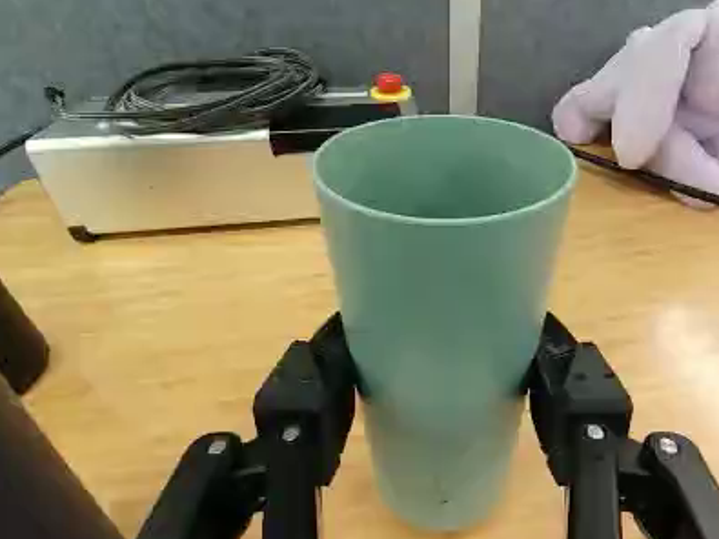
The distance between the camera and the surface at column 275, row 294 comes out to 39.0 cm.
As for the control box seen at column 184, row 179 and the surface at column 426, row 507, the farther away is the control box seen at column 184, row 179.
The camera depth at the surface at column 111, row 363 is 35.3 cm.
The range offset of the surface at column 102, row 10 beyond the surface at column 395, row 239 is 43.0 cm.
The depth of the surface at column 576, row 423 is 11.9 cm.
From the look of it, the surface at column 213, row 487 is 12.2 cm from the camera.
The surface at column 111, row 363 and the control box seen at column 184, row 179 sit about 16.9 cm from each other.
